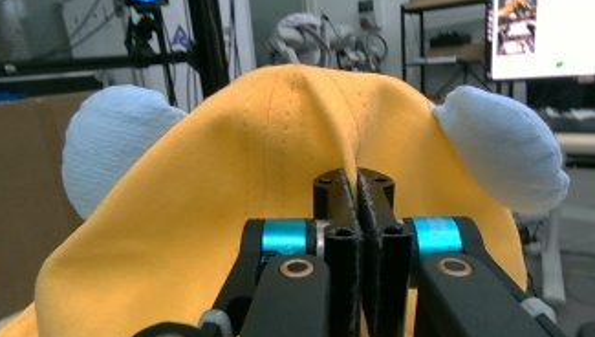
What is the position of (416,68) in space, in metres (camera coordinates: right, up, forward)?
(0.986, 0.824, 3.288)

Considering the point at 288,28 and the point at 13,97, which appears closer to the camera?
the point at 13,97

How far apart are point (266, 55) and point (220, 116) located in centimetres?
340.5

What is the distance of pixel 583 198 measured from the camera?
1519 millimetres

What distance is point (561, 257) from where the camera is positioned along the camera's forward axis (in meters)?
1.739

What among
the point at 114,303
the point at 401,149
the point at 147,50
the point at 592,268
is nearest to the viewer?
the point at 114,303

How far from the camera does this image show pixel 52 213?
175.9 centimetres

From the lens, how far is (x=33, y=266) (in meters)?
1.762

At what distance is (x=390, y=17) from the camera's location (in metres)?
3.325

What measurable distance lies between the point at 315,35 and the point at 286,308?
3.118 metres

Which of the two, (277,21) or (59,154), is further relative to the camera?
(277,21)

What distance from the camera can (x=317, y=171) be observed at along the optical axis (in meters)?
0.139

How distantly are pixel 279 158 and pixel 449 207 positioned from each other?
7.3cm

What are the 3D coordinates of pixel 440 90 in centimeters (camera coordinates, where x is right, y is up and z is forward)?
(116.8, 63.5, 323.7)

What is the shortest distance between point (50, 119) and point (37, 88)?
0.319 metres

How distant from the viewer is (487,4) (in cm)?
151.5

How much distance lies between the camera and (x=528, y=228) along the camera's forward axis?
1907mm

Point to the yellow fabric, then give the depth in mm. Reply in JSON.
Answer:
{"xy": [288, 136], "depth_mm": 137}
